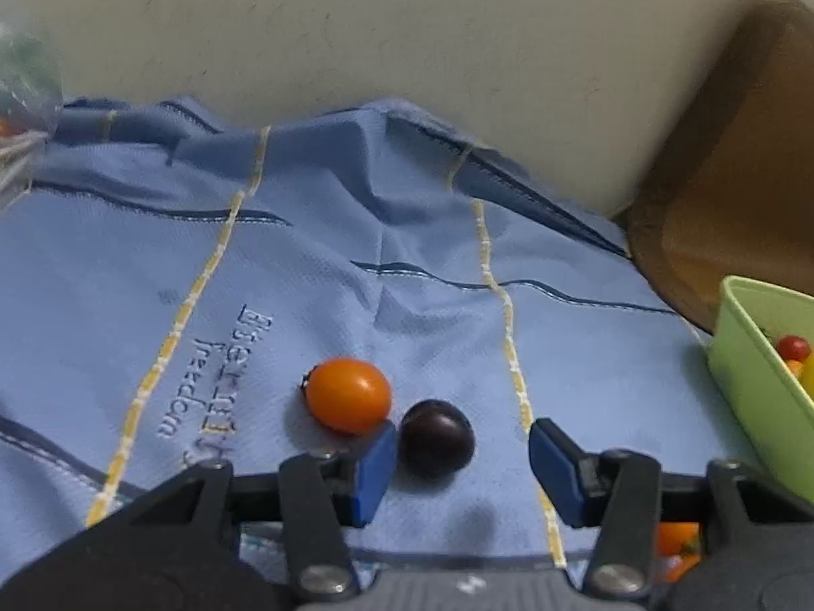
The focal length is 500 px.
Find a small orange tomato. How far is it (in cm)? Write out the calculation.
Pixel: (346, 394)
Edges: (305, 377), (388, 411)
Size in the image = sqrt((388 - 305)^2 + (411 - 377)^2) = 90 px
Real size ≈ 3.2 cm
Depth = focal length * real size / size in the image = 500 * 3.2 / 90 = 17.8 cm
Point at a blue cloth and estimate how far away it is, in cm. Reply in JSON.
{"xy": [360, 247], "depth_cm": 26.7}
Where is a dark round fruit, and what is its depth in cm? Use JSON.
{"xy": [434, 430], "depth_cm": 16.6}
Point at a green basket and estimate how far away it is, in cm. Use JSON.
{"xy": [789, 433], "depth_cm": 21.9}
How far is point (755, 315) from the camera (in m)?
0.313
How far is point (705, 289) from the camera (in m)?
0.387
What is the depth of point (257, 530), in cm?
13.5
